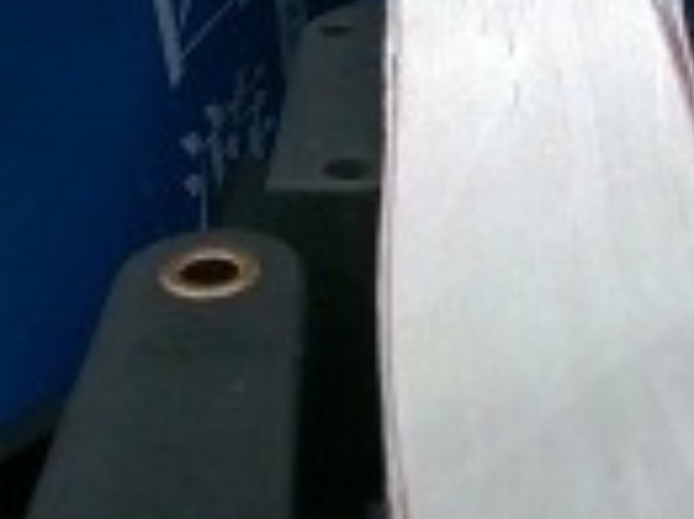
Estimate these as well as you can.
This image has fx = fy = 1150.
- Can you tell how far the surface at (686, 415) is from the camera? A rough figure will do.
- Roughly 0.06 m.
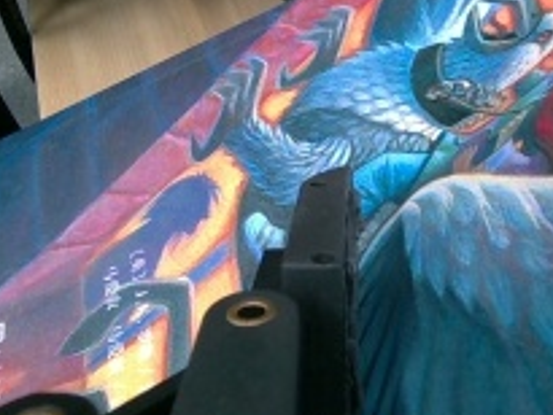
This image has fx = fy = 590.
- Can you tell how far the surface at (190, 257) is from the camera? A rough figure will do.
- Roughly 0.15 m.
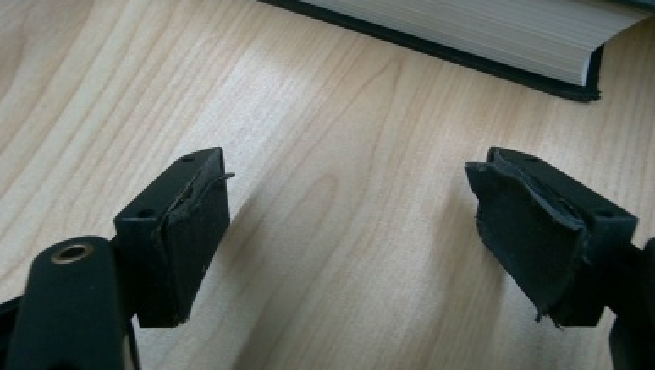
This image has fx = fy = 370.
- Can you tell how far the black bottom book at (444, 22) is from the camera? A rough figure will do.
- Roughly 0.11 m.
